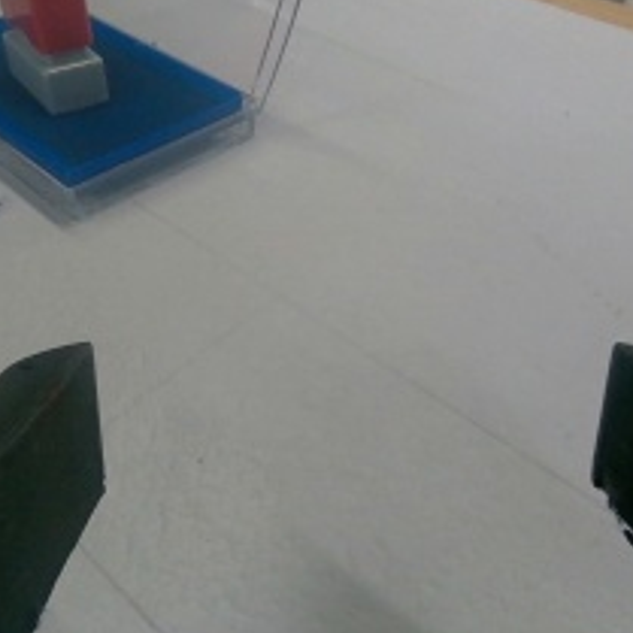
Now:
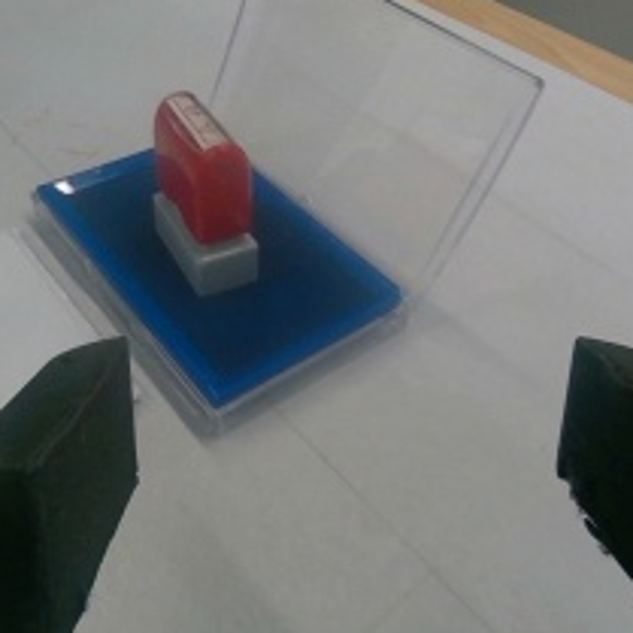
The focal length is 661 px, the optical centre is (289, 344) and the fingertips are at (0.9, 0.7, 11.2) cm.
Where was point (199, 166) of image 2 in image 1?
out of view
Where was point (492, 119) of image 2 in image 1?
out of view
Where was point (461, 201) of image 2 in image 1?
[272, 28]
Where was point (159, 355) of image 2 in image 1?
[13, 161]
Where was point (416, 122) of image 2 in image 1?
out of view
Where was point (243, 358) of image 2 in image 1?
[95, 150]
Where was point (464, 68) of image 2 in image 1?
out of view
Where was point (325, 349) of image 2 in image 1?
[172, 140]
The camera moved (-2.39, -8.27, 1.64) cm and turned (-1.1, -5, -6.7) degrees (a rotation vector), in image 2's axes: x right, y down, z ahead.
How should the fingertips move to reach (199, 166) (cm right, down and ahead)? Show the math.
Match in image 1: out of view, so can't triangulate
Depth ≈ 20.5 cm
Right of the camera = (x − centre x) × depth ÷ focal length = (199 − 289) × 20.5 ÷ 661 = -2.8 cm
Down from the camera = (y − centre y) × depth ÷ focal length = (166 − 344) × 20.5 ÷ 661 = -5.5 cm
Offset = (right, down, depth) − fingertips = (-2.8, -5.5, 20.5) − (0.9, 0.7, 11.2) = (-3.7, -6.2, 9.3) cm
Between the fingers? no
